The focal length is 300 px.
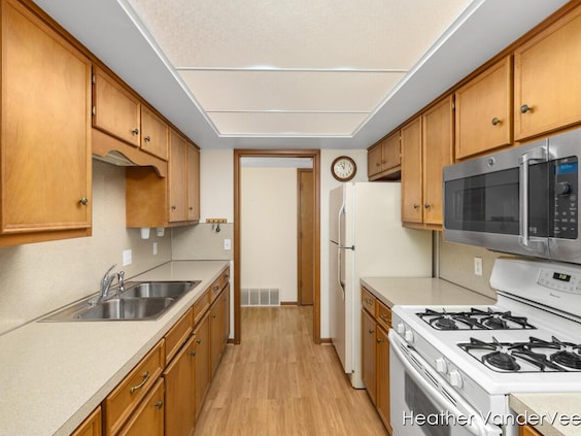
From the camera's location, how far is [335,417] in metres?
2.17

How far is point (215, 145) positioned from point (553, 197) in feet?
9.14

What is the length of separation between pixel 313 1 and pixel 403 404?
6.23 ft

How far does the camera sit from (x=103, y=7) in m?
1.06

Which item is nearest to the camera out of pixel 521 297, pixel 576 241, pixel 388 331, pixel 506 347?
pixel 576 241

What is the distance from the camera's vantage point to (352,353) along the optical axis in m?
2.54

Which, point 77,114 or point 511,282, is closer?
point 77,114

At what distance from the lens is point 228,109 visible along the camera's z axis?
2230mm

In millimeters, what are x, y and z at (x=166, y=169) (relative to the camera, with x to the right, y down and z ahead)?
(-979, -381, 2349)

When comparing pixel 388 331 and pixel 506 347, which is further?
pixel 388 331

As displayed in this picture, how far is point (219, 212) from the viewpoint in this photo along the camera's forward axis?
3.37m

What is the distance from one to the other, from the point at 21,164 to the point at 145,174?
136 centimetres

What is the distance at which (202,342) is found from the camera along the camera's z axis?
209 centimetres

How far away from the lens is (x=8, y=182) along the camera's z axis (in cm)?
92

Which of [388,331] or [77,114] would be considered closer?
[77,114]

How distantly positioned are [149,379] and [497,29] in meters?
2.01

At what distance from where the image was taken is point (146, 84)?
169cm

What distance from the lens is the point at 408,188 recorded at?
2383 mm

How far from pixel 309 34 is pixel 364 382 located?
97.1 inches

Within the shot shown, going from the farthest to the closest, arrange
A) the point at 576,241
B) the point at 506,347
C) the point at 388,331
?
1. the point at 388,331
2. the point at 506,347
3. the point at 576,241

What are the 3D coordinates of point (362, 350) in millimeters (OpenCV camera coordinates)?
(574, 1076, 2488)

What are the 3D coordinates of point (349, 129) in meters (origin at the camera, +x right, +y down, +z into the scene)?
(0.53, -0.81, 2.81)

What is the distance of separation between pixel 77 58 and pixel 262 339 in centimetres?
313
